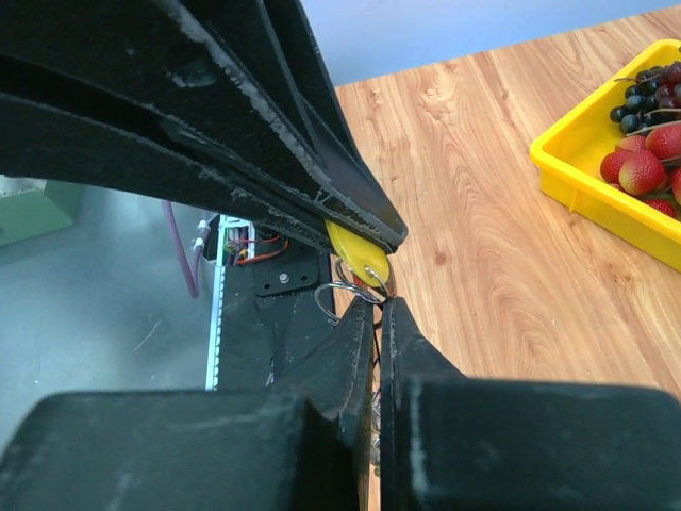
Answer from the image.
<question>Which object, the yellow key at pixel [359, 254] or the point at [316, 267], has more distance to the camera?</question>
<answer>The point at [316, 267].</answer>
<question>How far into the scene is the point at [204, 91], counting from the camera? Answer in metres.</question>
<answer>Around 0.082 m.</answer>
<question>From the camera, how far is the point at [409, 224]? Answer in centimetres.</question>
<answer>Approximately 50.6 cm.</answer>
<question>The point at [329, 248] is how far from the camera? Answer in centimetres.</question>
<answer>12.6 cm.</answer>
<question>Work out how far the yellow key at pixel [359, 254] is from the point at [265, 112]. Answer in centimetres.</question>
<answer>approx 4.6 cm</answer>
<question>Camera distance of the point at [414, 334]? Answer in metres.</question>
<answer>I'd estimate 0.106 m.</answer>
